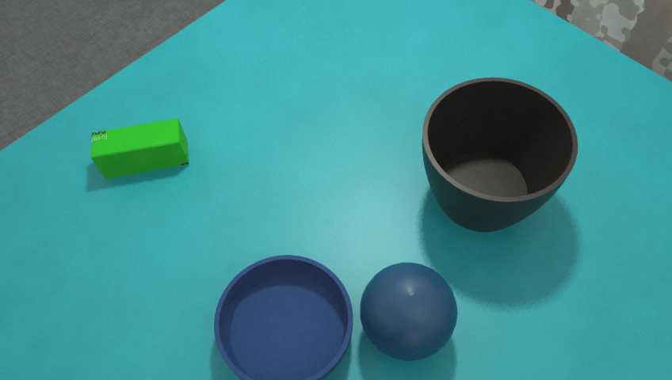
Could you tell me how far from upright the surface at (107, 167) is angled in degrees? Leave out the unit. 0
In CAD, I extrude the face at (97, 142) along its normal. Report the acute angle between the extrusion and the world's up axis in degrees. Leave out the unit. 0
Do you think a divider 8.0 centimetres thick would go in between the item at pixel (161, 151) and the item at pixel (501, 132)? Yes
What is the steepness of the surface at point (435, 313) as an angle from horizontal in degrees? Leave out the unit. 36
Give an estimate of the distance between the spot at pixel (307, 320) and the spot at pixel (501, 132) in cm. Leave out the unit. 18.4
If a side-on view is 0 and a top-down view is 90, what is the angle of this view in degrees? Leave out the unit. 59
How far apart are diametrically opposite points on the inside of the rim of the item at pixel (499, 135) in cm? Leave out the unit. 8.6
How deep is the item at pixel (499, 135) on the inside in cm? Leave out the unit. 6.2
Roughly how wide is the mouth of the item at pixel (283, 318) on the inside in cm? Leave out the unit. 7.7
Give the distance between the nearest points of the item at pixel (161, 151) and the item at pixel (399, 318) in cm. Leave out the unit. 16.8
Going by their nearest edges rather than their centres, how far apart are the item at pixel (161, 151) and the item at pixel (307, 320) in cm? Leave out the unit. 10.8
